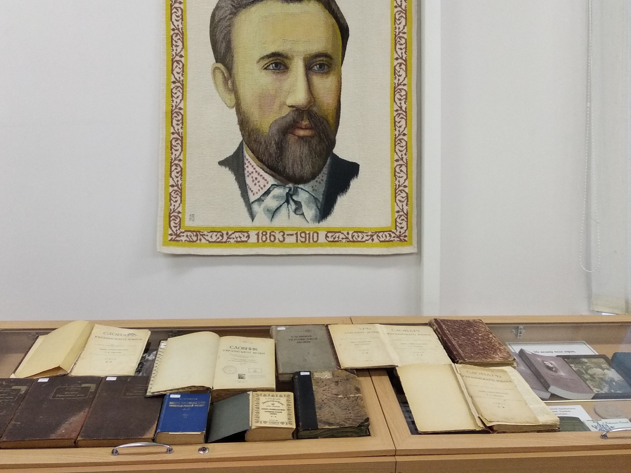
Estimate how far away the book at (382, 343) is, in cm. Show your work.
Endpoints: (334, 347), (443, 347)
True size ≈ 34.5 cm
Size in the image = 443 - 334 = 109 px
Focal length ≈ 580 px
Distance from the camera = focal length × true size / size in the image = 580 × 34.5 / 109 = 183.6 cm
